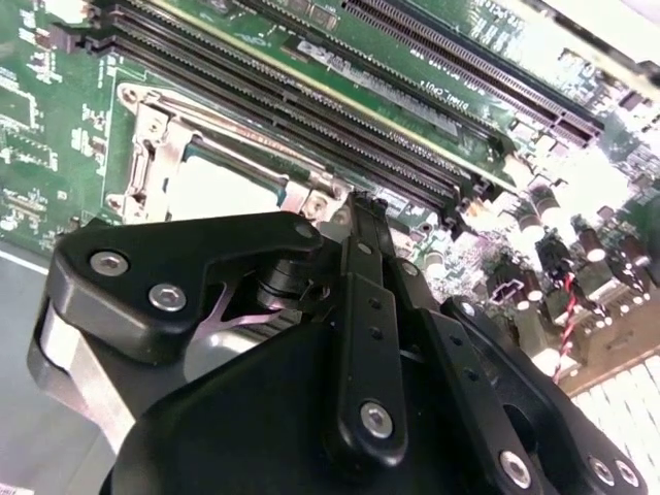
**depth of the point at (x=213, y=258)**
Maybe 3.5 inches.

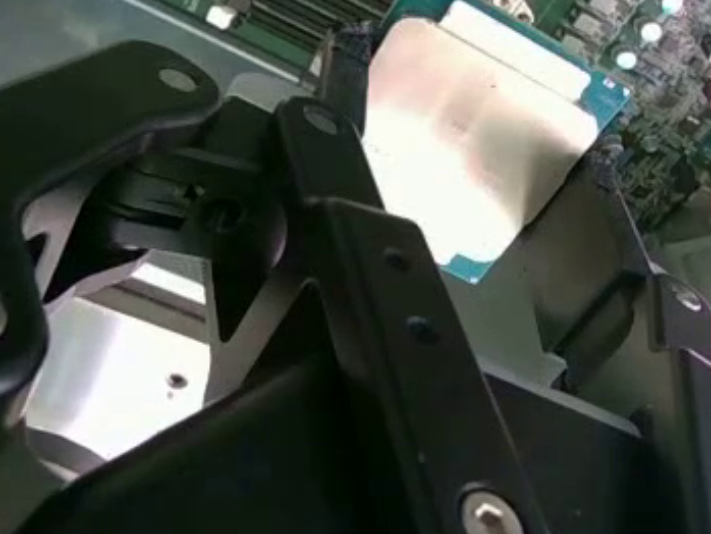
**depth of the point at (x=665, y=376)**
Maybe 3.9 inches.

